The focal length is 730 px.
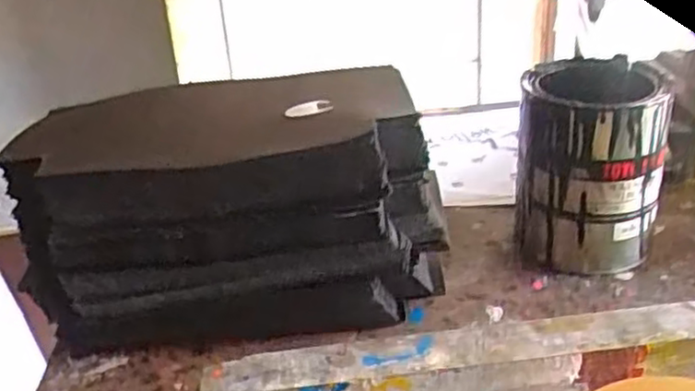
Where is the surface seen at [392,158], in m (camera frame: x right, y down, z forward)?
(0.030, -0.025, 0.493)

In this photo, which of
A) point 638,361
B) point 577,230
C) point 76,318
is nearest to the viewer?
point 638,361

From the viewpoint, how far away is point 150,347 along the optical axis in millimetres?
520

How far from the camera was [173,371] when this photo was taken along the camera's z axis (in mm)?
510

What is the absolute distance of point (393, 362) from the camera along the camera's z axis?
0.44m

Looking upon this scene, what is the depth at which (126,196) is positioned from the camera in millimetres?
471

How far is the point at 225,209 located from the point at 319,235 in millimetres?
64

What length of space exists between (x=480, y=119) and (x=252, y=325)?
42.0 cm

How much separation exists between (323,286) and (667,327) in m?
0.22

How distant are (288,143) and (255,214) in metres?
0.05

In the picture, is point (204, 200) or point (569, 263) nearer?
point (204, 200)

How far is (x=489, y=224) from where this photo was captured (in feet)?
2.11

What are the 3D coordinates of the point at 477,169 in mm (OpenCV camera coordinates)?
(130, -26, 732)

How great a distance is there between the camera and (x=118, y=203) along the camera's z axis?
1.543 ft

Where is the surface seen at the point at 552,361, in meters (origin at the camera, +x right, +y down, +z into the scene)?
(0.121, 0.098, 0.433)

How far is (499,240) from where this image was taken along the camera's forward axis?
0.61 m

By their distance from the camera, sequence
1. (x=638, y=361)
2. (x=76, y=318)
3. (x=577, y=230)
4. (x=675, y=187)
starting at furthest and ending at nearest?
(x=675, y=187) → (x=577, y=230) → (x=76, y=318) → (x=638, y=361)

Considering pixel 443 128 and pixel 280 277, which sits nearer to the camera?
pixel 280 277

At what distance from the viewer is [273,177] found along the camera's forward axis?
477 mm

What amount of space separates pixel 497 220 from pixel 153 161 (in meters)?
0.31

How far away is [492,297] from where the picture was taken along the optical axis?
54.7 centimetres

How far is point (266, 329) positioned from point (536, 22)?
134.0cm
